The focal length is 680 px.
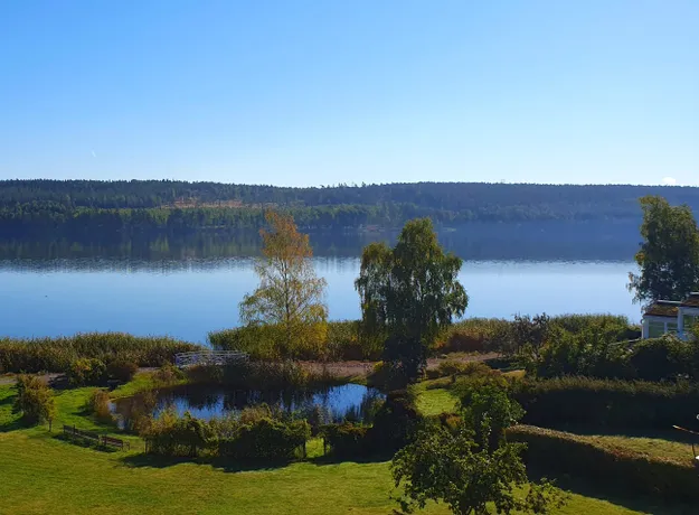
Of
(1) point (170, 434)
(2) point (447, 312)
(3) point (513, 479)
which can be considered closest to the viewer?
(3) point (513, 479)

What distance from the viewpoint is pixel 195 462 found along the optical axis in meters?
19.7

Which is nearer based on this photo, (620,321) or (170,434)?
(170,434)

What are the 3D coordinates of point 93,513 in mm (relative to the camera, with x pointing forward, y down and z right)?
(14781, 5582, -5594)

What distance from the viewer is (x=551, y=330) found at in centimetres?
3347

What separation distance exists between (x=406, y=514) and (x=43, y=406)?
49.3ft

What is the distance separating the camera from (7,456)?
19.0m

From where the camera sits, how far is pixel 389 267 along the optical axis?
33.3 m

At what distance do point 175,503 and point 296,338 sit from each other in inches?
741

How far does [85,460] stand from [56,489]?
9.55ft

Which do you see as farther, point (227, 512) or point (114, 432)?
point (114, 432)

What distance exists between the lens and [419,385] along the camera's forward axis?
99.8ft

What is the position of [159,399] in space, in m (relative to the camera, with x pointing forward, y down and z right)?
(29.30, 6.12, -8.23)

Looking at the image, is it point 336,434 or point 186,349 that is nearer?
point 336,434

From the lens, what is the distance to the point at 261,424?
66.5ft

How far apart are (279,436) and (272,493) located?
11.9 ft

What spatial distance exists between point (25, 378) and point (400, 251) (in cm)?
1723

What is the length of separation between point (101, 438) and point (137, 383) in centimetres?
994

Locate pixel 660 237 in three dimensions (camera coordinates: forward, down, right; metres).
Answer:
(43.59, -1.26, 20.03)

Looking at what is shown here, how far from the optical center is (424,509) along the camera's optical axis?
14484mm

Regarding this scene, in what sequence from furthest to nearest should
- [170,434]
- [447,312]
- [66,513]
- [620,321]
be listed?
[620,321] → [447,312] → [170,434] → [66,513]

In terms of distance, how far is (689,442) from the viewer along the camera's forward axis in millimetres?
18312

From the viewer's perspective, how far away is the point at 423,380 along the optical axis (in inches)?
1257
